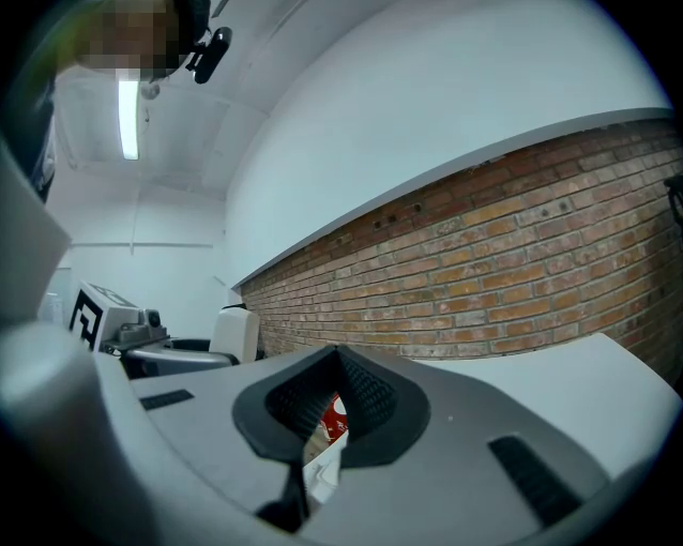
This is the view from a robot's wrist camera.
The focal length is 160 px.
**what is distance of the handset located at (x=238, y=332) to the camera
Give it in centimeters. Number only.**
12.3

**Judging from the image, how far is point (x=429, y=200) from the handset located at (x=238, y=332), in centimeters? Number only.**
70.3

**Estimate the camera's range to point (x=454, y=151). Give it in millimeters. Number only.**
368

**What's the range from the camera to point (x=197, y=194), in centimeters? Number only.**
204.4

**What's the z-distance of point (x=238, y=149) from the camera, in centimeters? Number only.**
161.9

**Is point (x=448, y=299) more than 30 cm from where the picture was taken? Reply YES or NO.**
YES

